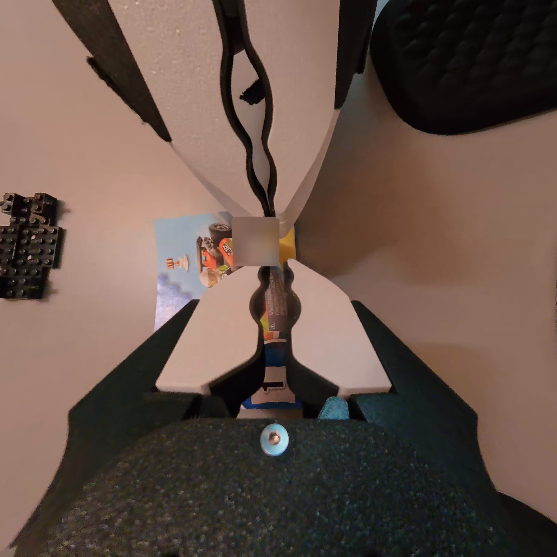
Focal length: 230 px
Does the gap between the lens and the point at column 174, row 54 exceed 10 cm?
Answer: no
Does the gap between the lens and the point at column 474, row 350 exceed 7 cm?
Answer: yes
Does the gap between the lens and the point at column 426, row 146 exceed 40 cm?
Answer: no
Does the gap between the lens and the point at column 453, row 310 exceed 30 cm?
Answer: no
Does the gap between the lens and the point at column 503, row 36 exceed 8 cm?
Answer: yes
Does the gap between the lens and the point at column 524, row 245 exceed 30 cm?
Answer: no
